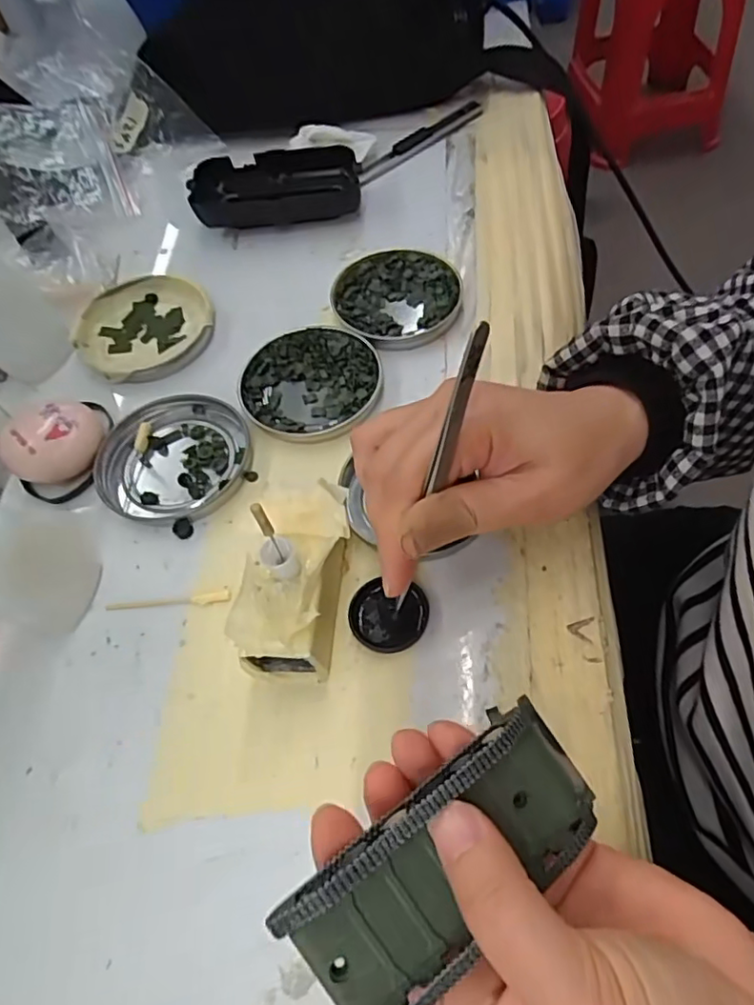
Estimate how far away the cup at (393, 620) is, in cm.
27.3
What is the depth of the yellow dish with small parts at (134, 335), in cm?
36.1
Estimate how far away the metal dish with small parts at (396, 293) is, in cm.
36.4
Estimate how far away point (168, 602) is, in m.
0.28
